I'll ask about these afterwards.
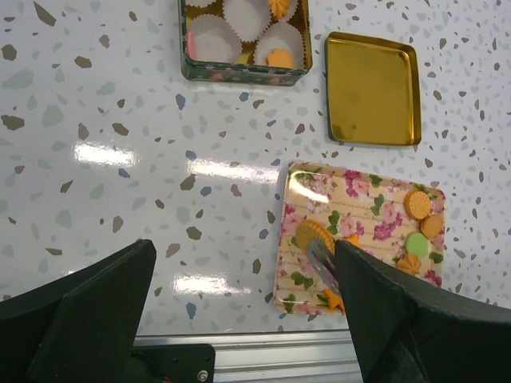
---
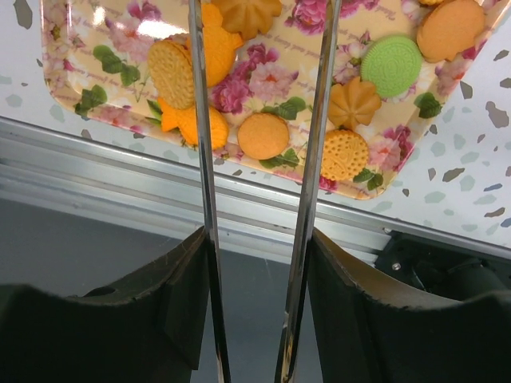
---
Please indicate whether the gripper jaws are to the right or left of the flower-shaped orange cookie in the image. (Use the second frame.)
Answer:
left
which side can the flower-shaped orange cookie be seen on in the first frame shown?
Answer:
right
